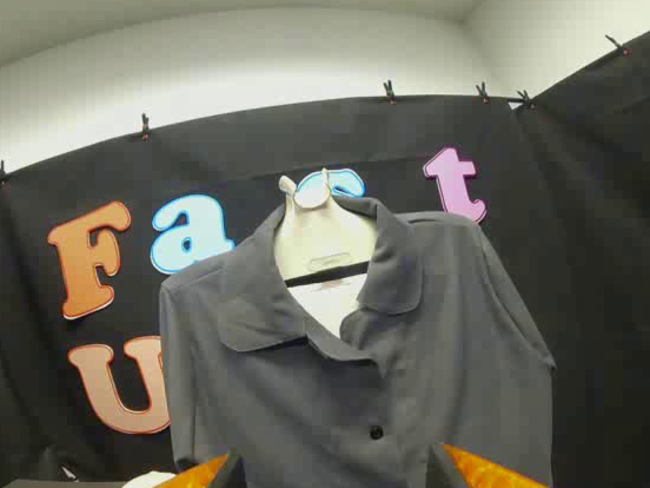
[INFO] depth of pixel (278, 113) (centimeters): 125.5
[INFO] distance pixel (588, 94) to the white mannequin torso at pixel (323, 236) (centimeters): 123.0
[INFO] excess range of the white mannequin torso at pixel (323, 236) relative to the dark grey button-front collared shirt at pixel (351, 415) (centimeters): 8.9
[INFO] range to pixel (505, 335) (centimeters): 40.0
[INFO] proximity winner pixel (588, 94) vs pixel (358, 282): pixel (358, 282)
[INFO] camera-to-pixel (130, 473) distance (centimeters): 89.7
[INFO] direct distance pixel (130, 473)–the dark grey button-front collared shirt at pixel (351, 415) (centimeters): 103.4
